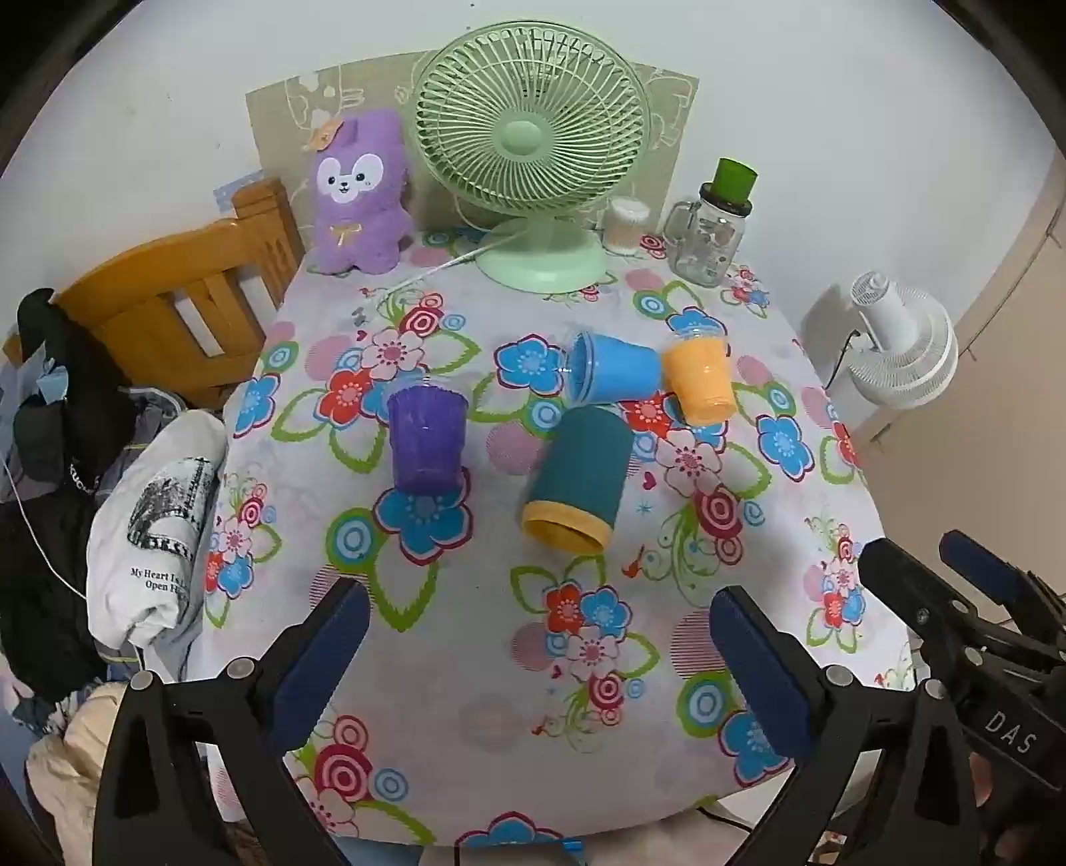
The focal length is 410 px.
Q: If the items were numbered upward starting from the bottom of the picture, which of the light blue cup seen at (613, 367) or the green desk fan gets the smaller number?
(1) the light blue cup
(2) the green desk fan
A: 1
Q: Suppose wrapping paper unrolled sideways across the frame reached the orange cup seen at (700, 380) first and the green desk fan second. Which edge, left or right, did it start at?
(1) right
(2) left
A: 1
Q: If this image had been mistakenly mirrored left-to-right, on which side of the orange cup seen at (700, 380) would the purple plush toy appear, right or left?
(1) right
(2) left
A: 1
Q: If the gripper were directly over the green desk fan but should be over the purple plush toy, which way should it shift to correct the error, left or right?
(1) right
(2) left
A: 2
